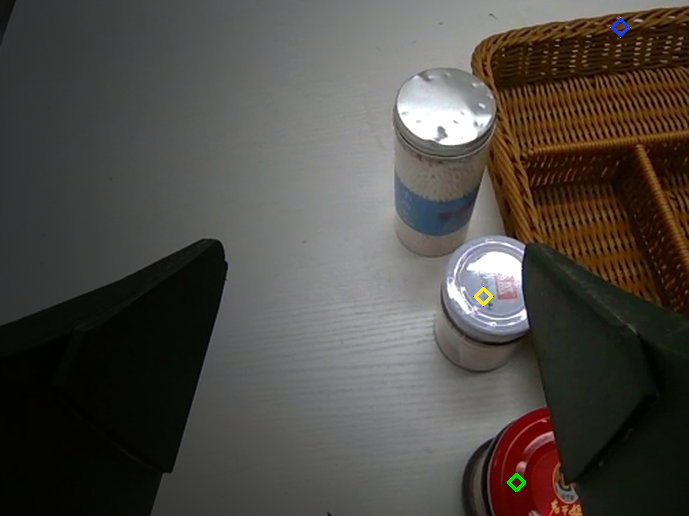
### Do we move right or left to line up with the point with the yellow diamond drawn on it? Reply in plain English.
The lateral correction needed for the point with the yellow diamond drawn on it is to the right.

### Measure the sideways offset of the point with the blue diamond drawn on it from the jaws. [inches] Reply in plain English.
The side offset from the fingertips to the point with the blue diamond drawn on it works out to 8.0 inches right.

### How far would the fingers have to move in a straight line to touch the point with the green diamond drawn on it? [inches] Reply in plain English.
Right now, the point with the green diamond drawn on it is 5.4 inches from the gripper tips.

